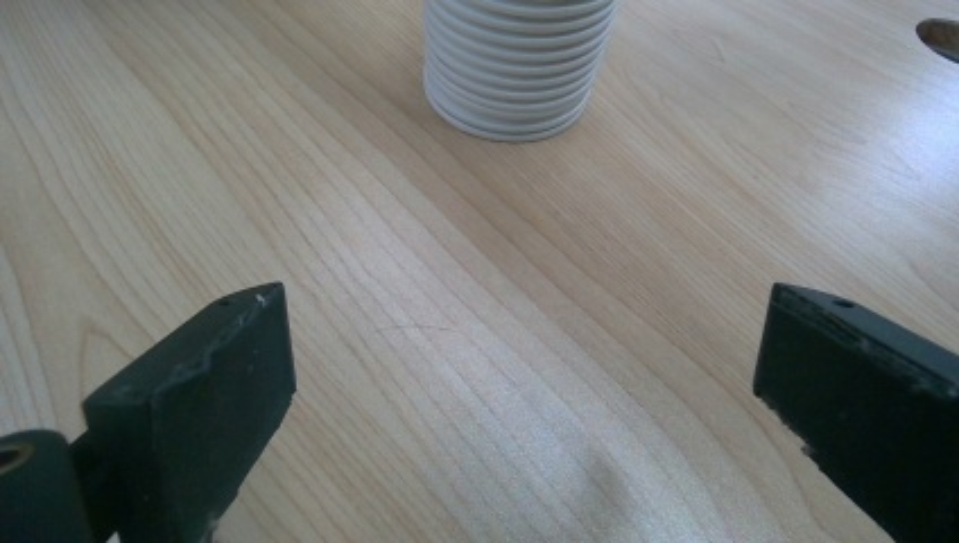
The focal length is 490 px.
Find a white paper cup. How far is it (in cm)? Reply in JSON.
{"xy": [514, 50], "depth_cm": 16.6}
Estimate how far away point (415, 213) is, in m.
0.177
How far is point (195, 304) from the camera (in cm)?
15.2
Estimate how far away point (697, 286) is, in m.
0.170
